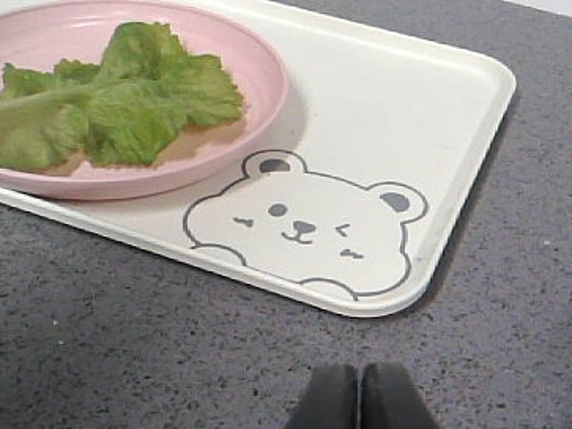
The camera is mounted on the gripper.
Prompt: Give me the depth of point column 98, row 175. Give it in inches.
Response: Depth: 16.3 inches.

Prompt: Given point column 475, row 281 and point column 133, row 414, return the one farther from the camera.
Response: Point column 475, row 281, I'd say.

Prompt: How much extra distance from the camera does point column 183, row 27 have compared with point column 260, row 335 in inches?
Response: By about 7.2 inches.

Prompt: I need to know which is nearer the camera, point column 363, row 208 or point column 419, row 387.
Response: Point column 419, row 387.

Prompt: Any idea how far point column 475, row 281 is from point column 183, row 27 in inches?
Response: The distance is about 10.5 inches.

